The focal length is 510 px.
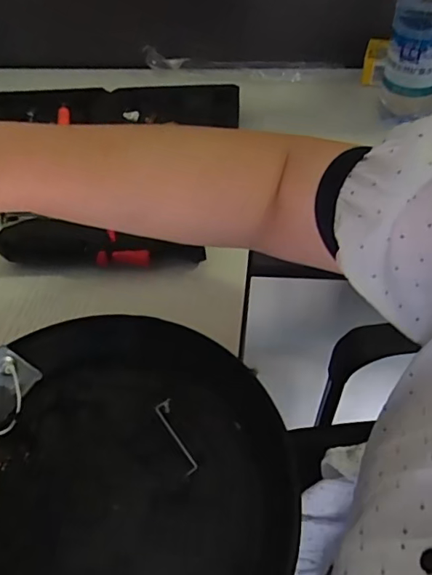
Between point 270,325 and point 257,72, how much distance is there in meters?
0.361

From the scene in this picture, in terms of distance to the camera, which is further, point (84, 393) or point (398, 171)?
point (84, 393)

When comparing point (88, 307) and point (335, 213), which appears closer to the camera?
point (335, 213)

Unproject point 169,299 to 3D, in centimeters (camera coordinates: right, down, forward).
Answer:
(-4.3, 1.0, 47.8)

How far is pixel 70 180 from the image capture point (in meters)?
0.269

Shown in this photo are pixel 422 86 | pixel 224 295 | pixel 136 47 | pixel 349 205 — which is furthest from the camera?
pixel 136 47

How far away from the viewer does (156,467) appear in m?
0.357

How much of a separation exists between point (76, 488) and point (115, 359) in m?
0.092

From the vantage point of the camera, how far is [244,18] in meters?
0.664

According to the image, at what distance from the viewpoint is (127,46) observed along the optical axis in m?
0.730

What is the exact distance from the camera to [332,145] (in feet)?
1.131

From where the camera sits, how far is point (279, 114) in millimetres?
648

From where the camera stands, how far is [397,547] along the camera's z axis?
27.9 cm

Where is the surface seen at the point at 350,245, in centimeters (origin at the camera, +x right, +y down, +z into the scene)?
(7.9, -2.5, 29.4)

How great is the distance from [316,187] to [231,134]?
0.069 m

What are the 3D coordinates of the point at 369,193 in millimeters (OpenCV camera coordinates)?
(87, -53, 282)

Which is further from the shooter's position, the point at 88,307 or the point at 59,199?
the point at 88,307

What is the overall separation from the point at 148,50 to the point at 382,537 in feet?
2.114

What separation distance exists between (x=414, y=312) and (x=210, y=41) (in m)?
0.545

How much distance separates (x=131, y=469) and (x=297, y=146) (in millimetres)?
252

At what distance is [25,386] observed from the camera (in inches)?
15.46

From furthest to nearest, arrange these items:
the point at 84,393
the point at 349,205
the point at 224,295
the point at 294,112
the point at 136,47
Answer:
the point at 136,47
the point at 294,112
the point at 224,295
the point at 84,393
the point at 349,205

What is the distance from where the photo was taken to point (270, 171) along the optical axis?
0.335 m
